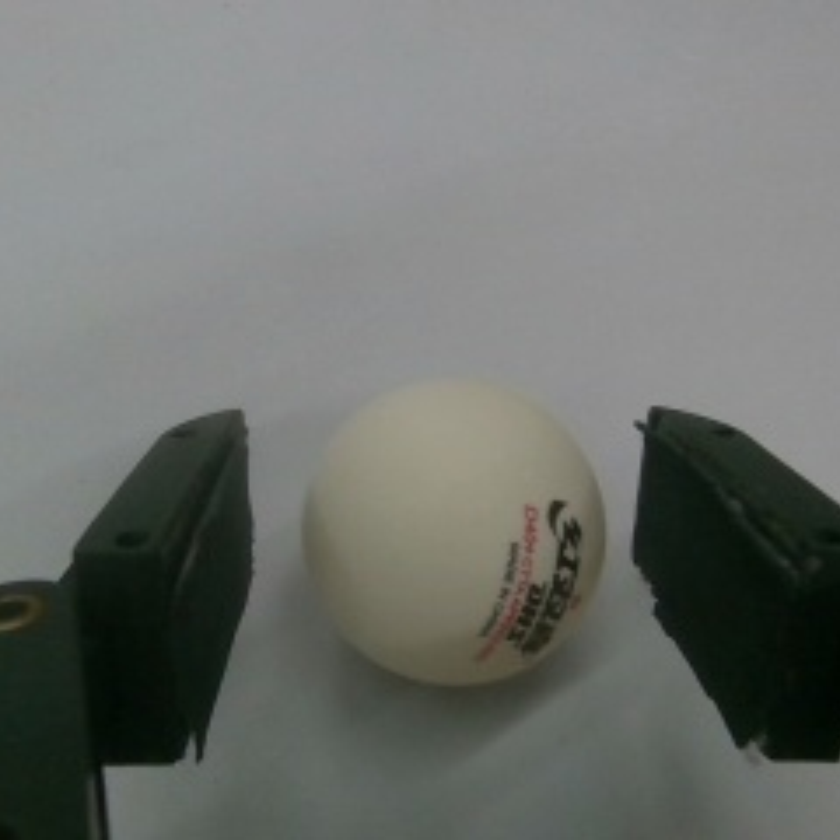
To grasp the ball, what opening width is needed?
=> 3.7 centimeters
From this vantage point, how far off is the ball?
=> 8.5 centimeters
